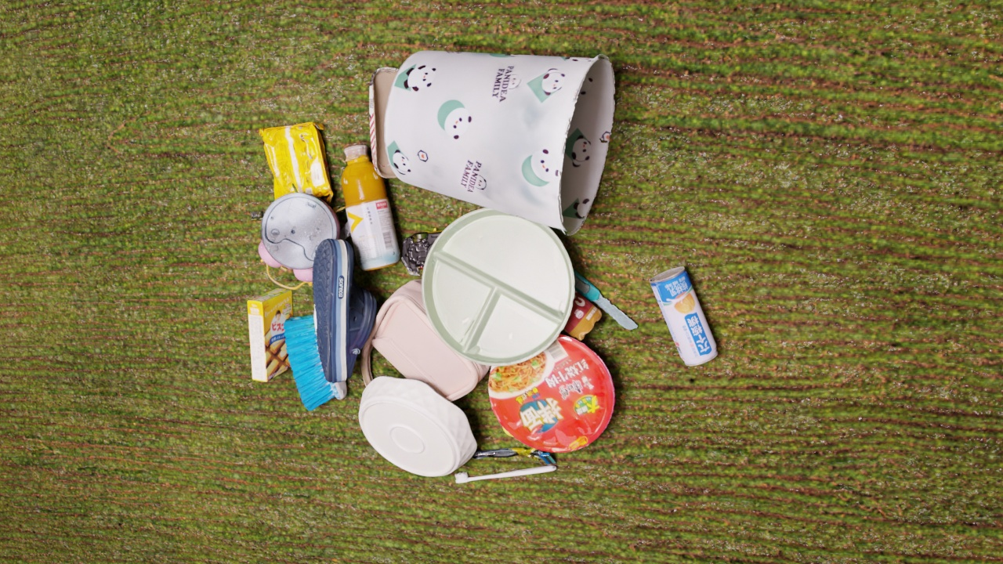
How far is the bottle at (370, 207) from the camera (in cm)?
110.5
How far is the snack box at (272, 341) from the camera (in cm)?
121.0
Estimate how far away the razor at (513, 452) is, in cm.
117.3
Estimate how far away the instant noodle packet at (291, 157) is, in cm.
114.5
